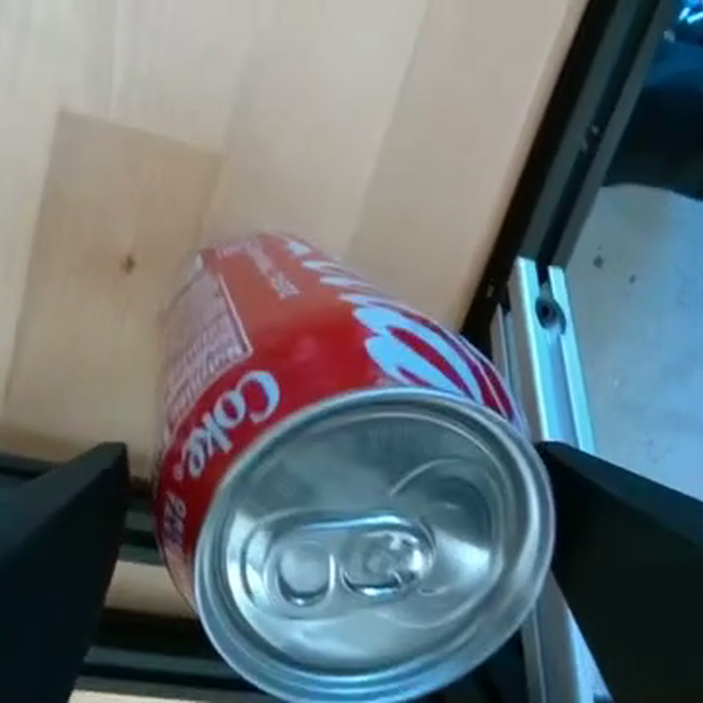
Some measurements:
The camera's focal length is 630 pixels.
Input: How far to the left or right of where the gripper is pointing is the canned beverage (millimeters)?
Output: Right by 3mm
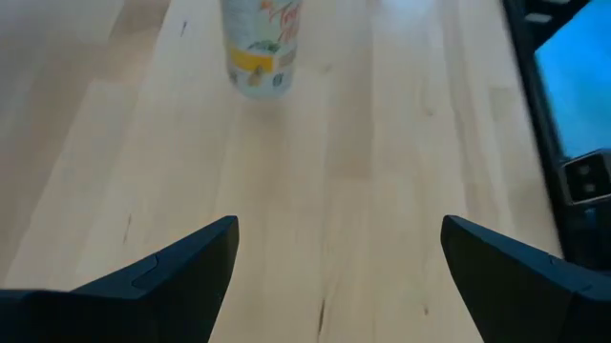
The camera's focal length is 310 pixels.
Input: How far to the left or right of where the gripper is pointing is the canned beverage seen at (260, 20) (millimeters)?
Output: Left by 44mm
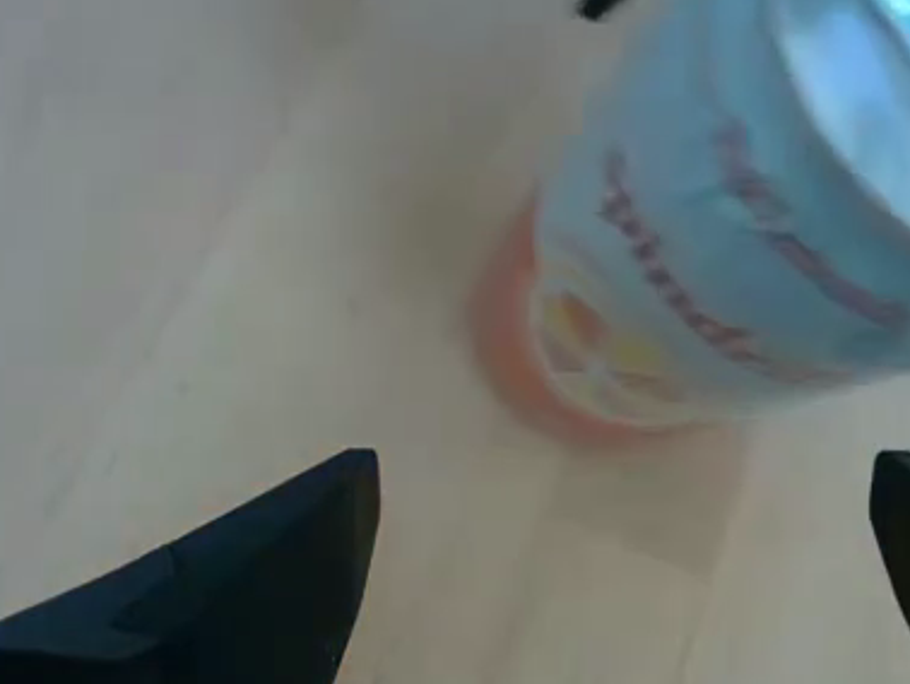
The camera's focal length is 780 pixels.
Input: How far to the left or right of where the gripper is pointing is the canned beverage (millimeters)?
Output: Right by 25mm
